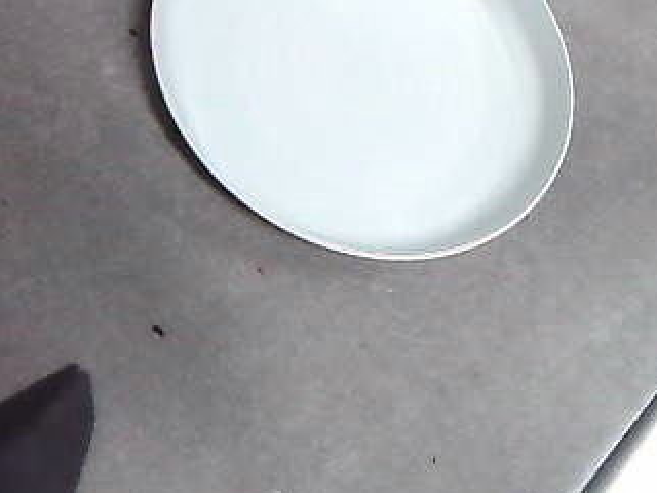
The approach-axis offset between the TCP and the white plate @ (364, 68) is 29.3 centimetres.
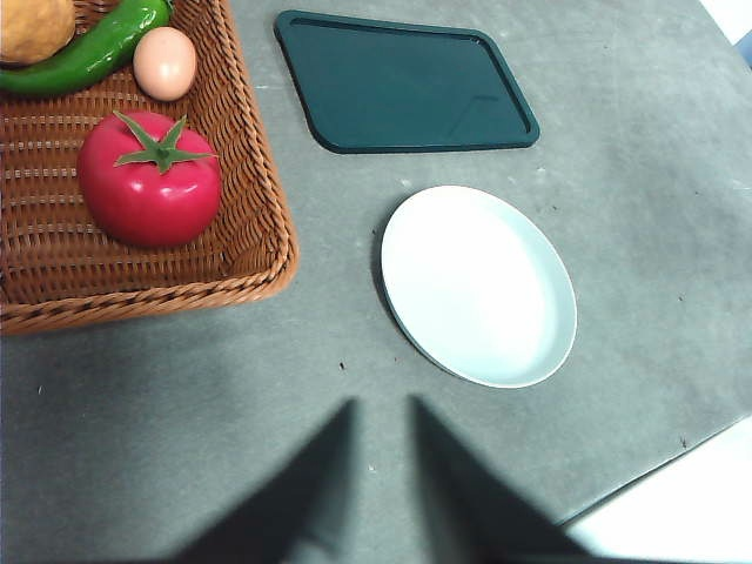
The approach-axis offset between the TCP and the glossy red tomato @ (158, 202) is 19.5 centimetres.
